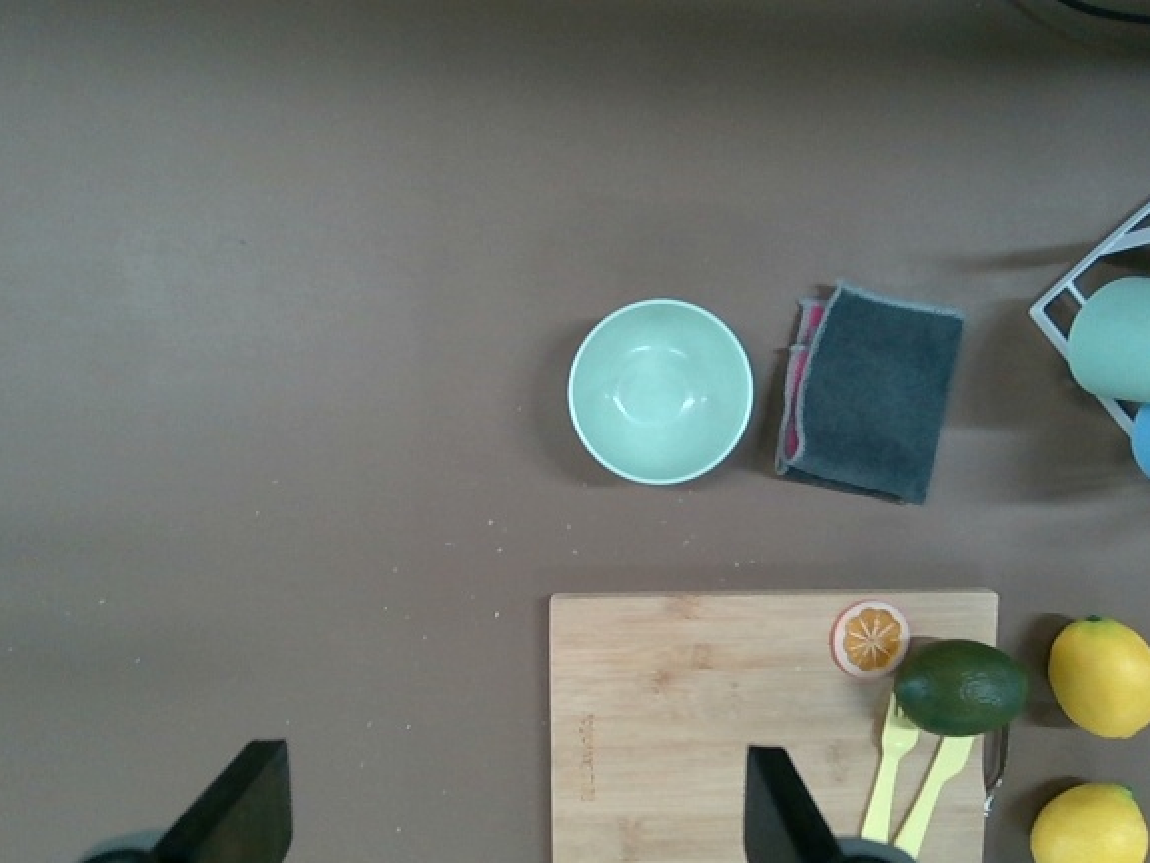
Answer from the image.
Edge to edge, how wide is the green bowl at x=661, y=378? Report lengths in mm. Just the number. 119
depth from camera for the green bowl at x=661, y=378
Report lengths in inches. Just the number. 21.3
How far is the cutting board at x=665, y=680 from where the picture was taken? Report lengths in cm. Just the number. 56.6
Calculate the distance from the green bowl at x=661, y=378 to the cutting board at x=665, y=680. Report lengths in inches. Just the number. 8.6
